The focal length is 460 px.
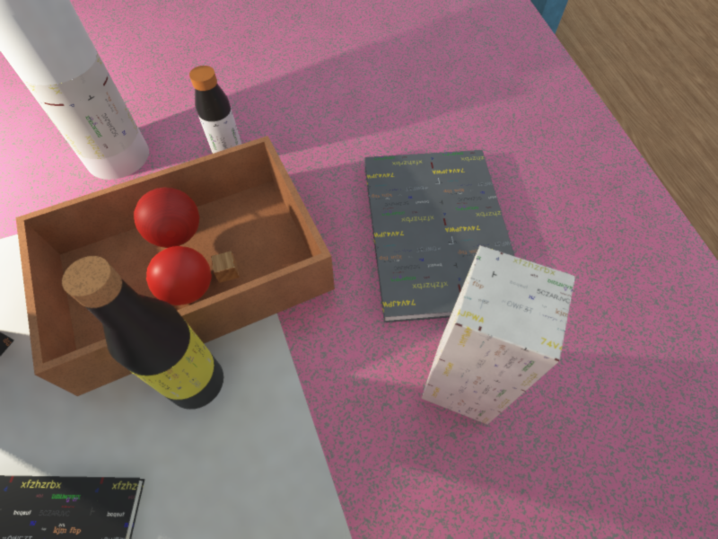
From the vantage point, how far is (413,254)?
56.0 cm

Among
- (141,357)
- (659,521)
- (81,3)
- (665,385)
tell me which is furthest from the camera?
(81,3)

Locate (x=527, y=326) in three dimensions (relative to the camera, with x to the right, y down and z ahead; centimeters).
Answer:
(11.6, 3.9, 31.5)

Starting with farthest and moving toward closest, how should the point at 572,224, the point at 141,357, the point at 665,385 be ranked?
the point at 572,224, the point at 665,385, the point at 141,357

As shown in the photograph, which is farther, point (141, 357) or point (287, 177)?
point (287, 177)

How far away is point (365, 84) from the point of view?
745 millimetres

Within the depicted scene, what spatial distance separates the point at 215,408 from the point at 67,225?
0.29m

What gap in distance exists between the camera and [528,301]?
32.5cm

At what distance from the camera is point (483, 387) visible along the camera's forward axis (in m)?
0.39

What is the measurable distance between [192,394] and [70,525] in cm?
15.2

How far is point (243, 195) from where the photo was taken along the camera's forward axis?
622 mm

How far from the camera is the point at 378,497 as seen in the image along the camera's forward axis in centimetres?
43.9

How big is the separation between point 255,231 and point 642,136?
5.836 ft

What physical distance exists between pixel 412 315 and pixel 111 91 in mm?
461

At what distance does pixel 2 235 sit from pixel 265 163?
0.35 metres

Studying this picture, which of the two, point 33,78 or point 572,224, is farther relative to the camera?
point 572,224

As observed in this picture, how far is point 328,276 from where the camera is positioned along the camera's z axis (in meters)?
0.52

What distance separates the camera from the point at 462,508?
43.4 centimetres

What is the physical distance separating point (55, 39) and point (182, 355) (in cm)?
36.6

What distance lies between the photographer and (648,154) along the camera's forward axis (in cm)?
173.4

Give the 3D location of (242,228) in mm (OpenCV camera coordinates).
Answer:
(-151, -53, 594)

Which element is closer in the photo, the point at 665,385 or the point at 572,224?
the point at 665,385

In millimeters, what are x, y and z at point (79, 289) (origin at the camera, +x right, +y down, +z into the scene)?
(-178, 13, 290)
